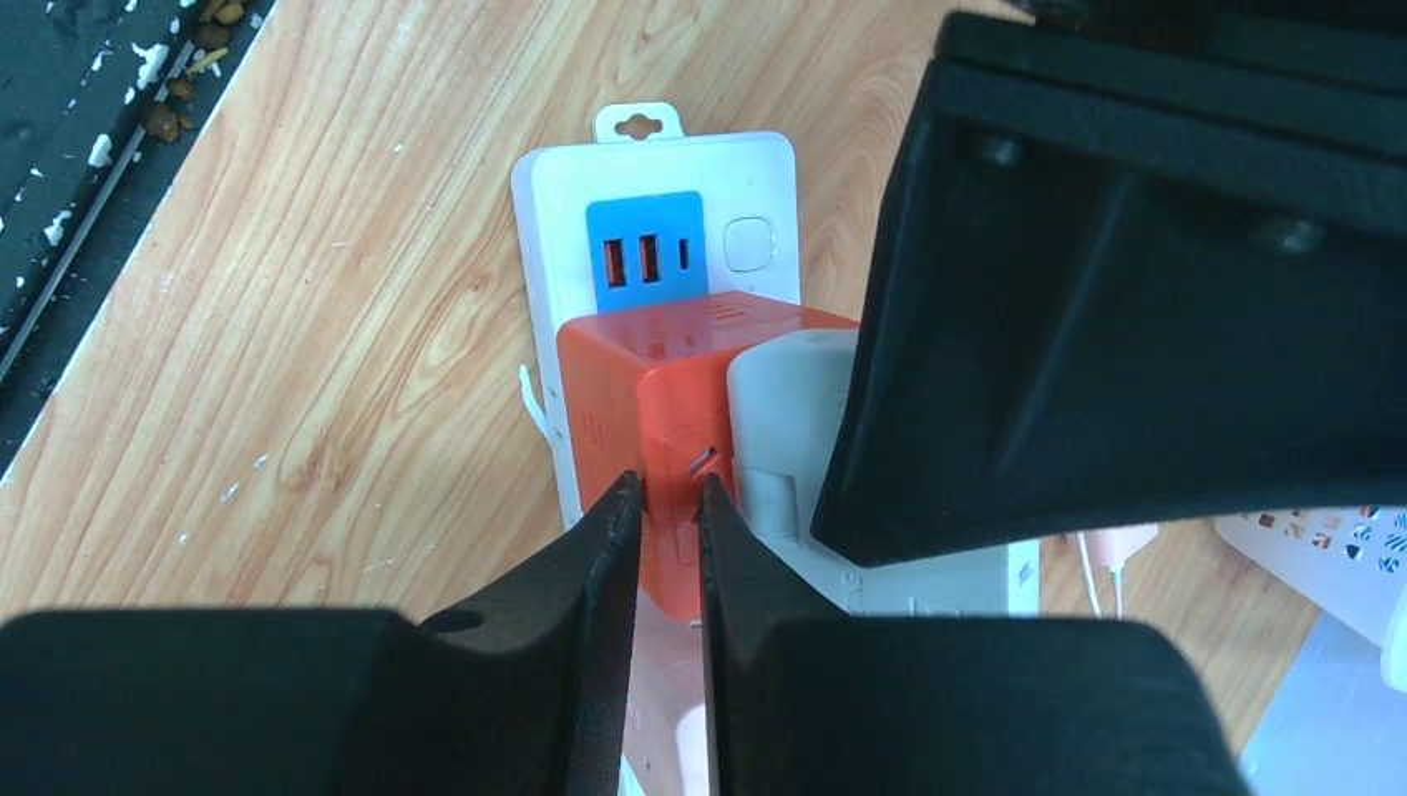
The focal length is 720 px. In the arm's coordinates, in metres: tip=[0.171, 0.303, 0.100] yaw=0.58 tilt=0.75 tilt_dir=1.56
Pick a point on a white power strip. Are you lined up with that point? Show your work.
White power strip: pixel (735, 166)
Where the gripper would land if lowered vertically: (574, 411)
Gap right in the picture ≈ 0.044 m
Gap up in the picture ≈ 0.067 m
Picture right, in the arm's axes = (cos(yaw), sin(yaw)) = (cos(0.58), sin(0.58)) = (0.836, 0.548)
Picture up, in the arm's axes = (-sin(yaw), cos(yaw)) = (-0.548, 0.836)
Move = gap right × picture right + gap up × picture up = 0.044 × (0.836, 0.548) + 0.067 × (-0.548, 0.836) = (0.000, 0.080) m
Goal = tip + move = (0.171, 0.303) + (0.000, 0.080) = (0.171, 0.383) m
Distance to move = √(0.000² + 0.080²) = 0.080 m
Lined up (within 0.02 m)? 0.080 ≥ 0.02, so no
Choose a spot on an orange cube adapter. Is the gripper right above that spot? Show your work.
Orange cube adapter: pixel (647, 355)
Where the gripper would land if lowered vertically: (574, 411)
Gap right in the picture ≈ -0.002 m
Gap up in the picture ≈ 0.028 m
Picture right, in the arm's axes = (cos(yaw), sin(yaw)) = (cos(0.58), sin(0.58)) = (0.836, 0.548)
Picture up, in the arm's axes = (-sin(yaw), cos(yaw)) = (-0.548, 0.836)
Move = gap right × picture right + gap up × picture up = -0.002 × (0.836, 0.548) + 0.028 × (-0.548, 0.836) = (-0.017, 0.022) m
Goal = tip + move = (0.171, 0.303) + (-0.017, 0.022) = (0.154, 0.325) m
Distance to move = √((-0.017)² + 0.022²) = 0.028 m
Lined up (within 0.02 m)? 0.028 ≥ 0.02, so no
